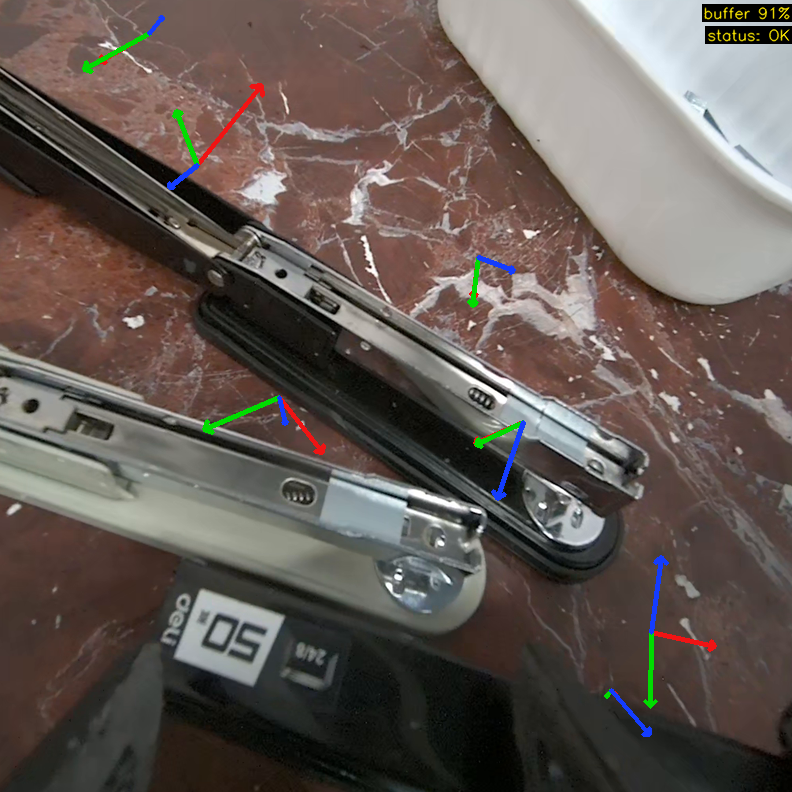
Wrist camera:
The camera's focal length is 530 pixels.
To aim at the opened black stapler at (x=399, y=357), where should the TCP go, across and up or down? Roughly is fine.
Right 21 mm / up 19 mm
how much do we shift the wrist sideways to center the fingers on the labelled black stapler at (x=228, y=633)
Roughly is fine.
Left 21 mm
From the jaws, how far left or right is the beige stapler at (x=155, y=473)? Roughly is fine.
Left 44 mm
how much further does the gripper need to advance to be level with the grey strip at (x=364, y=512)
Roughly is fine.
45 mm
